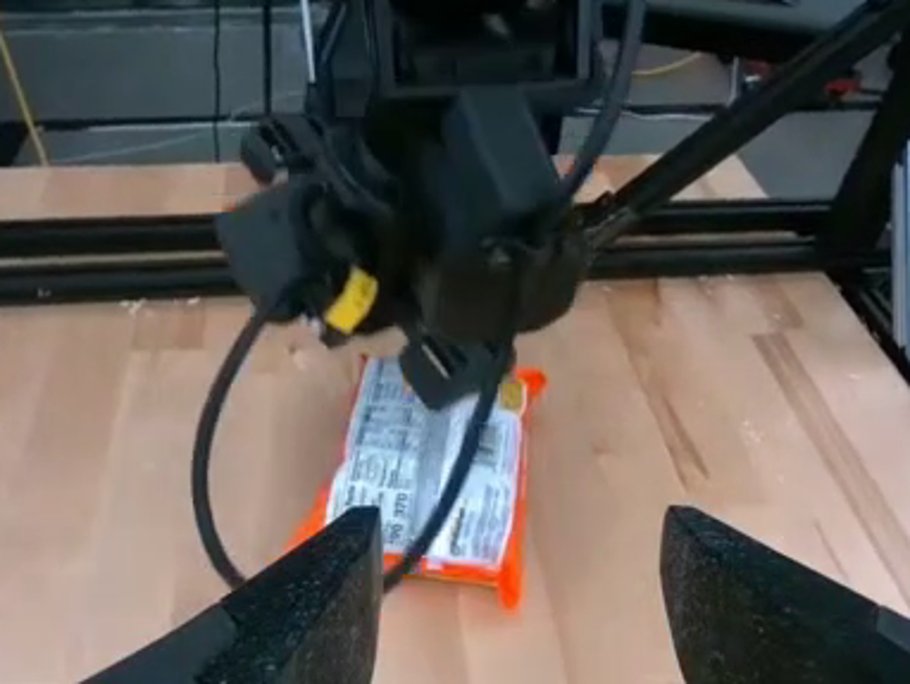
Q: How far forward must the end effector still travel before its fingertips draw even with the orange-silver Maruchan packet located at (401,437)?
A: 28.3 cm.
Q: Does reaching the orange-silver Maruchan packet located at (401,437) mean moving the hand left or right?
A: The answer is left.
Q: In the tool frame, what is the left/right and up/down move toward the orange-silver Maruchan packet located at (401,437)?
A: It's 3.6 cm left and 10.2 cm down.
